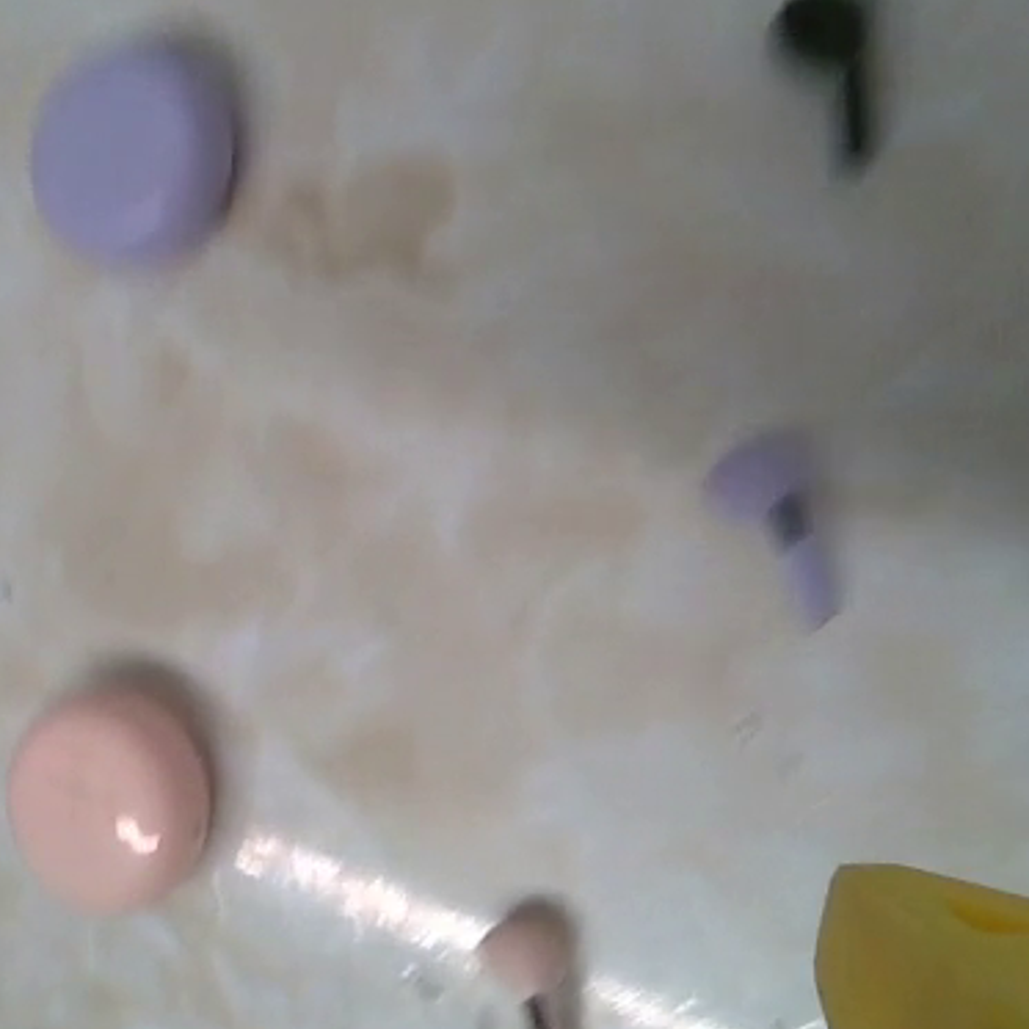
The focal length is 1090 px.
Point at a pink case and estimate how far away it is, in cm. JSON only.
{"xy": [111, 793], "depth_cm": 23.4}
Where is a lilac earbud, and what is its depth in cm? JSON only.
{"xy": [776, 514], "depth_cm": 18.7}
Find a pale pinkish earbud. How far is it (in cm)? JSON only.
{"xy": [536, 988], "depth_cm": 20.6}
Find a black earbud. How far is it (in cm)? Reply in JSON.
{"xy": [831, 56], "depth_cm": 18.4}
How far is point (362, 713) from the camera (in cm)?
22.8
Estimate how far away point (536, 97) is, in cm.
21.4
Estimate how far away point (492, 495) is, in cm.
21.7
